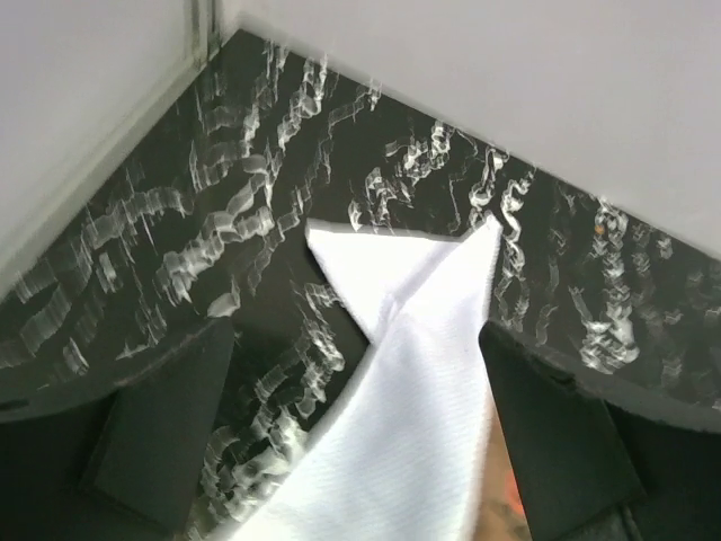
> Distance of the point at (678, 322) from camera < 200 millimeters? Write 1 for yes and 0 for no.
0
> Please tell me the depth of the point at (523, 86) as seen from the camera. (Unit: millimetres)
472 millimeters
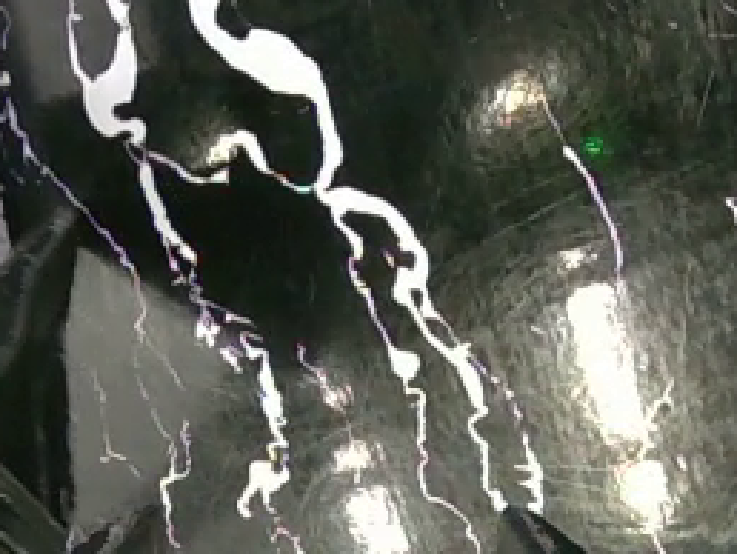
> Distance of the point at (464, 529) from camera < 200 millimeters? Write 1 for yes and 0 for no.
0
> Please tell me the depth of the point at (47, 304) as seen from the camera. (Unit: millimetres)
248 millimeters
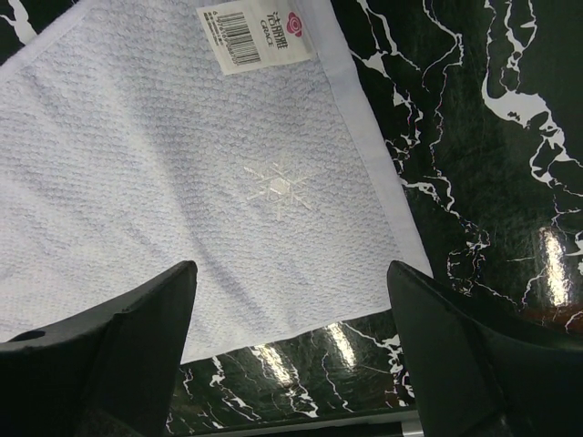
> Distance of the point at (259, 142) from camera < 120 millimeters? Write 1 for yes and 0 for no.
0
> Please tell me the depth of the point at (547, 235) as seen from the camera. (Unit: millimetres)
202 millimeters
